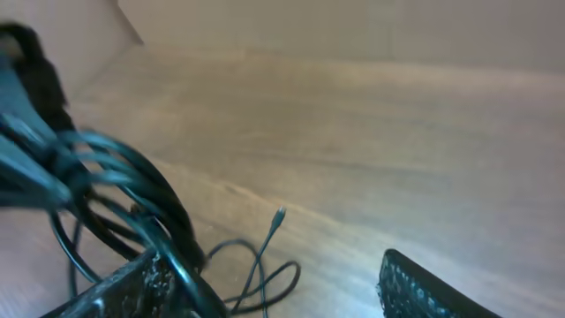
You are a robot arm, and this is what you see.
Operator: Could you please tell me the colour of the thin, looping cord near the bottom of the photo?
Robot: Black or very dark
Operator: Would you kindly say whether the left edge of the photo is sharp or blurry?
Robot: It's blurry
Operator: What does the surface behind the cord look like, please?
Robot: Plain, smooth and brownish-beige
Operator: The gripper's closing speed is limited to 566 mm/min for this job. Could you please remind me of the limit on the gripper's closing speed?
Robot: 566 mm/min
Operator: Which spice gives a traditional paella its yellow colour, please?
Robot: Saffron
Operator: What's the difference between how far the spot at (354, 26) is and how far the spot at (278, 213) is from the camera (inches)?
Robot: 5.4 inches
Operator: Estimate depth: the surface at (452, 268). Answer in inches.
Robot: 13.3 inches
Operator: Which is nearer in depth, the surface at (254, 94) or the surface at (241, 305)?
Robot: The surface at (241, 305)
